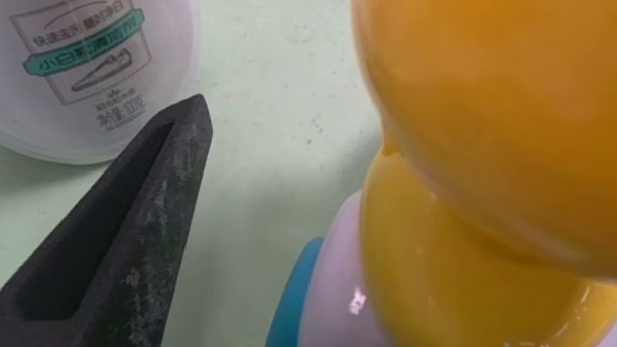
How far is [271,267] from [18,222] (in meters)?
0.050

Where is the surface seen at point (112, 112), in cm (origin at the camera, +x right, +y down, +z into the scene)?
(-3.6, -1.2, 12.7)

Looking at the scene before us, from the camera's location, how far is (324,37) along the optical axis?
0.157m

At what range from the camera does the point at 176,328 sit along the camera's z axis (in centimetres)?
12.8

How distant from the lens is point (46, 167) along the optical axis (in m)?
0.142

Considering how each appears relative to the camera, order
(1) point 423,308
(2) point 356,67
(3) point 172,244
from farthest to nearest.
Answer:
(2) point 356,67 > (3) point 172,244 > (1) point 423,308

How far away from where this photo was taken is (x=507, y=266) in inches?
3.08

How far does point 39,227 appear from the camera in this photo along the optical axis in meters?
0.137

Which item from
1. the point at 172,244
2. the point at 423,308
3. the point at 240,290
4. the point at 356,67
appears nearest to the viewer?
the point at 423,308

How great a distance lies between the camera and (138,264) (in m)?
0.090

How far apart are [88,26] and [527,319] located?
0.078 metres

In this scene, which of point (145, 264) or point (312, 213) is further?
point (312, 213)

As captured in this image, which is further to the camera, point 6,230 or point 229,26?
point 229,26

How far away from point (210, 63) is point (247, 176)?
0.030 metres

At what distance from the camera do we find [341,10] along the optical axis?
6.33 inches

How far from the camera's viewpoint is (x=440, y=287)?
0.269 feet

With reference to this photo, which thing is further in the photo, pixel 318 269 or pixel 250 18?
pixel 250 18

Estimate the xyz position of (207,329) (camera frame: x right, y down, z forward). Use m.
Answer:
(-0.018, 0.029, 0.128)

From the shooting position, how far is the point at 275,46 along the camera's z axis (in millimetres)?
156

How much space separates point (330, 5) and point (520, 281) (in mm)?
102

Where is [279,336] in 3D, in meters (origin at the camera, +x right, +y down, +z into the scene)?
(-0.004, 0.026, 0.108)

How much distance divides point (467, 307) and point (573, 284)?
1.4 centimetres

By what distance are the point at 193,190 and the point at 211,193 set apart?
0.023m
